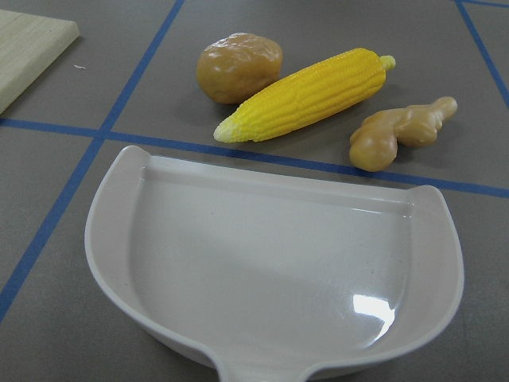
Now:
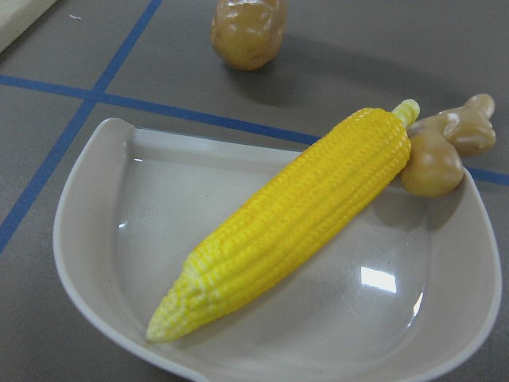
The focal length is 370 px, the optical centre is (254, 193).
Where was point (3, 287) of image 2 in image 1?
[32, 304]
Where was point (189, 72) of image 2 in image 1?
[186, 110]
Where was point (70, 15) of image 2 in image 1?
[75, 65]
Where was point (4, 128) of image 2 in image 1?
[22, 166]
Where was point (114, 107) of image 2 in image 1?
[121, 142]
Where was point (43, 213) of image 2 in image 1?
[64, 238]
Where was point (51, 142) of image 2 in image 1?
[66, 175]
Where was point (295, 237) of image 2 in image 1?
moved
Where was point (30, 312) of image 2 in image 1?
[59, 325]
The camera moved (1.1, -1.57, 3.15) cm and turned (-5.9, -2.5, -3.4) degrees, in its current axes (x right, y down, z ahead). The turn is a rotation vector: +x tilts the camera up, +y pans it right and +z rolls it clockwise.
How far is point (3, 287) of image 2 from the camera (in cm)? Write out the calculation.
Match in image 1: (32, 304)
Lens distortion: small
With the camera's turn undone = (32, 304) rotated by (5.9, 2.5, 3.4) degrees = (53, 249)
Disparity in x = 53 - 3 = 50 px
Pixels from centre = 53 - 254 = -201 px
Depth = (focal length · move right - pixels from centre · move ahead) / disparity = (370 · 1.1 - (-201) · 3.15) / 50 = (407 - (-633.15)) / 50 = 1040.15 / 50 = 20.8 cm
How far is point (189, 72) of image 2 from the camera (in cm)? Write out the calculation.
Match in image 1: (186, 110)
Lens distortion: small
With the camera's turn undone = (186, 110) rotated by (5.9, 2.5, 3.4) degrees = (207, 66)
Disparity in x = 207 - 189 = 18 px
Pixels from centre = 207 - 254 = -47 px
Depth = (focal length · move right - pixels from centre · move ahead) / disparity = (370 · 1.1 - (-47) · 3.15) / 18 = (407 - (-148.05)) / 18 = 555.05 / 18 = 30.8 cm
